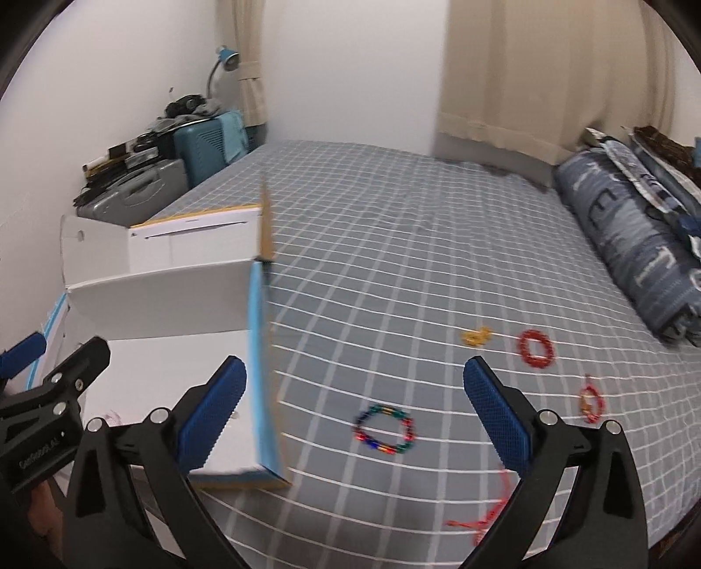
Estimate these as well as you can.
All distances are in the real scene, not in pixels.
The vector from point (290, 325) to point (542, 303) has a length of 48.0 centimeters.
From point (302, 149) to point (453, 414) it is 117.8 centimeters.
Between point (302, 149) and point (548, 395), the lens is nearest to point (548, 395).
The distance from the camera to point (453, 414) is 28.4 centimeters.
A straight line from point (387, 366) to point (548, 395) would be 24.7 centimeters long.
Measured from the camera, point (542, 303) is 45.7 centimeters away.
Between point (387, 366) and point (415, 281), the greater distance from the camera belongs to point (415, 281).
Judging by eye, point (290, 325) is 38.2 centimeters from the camera.
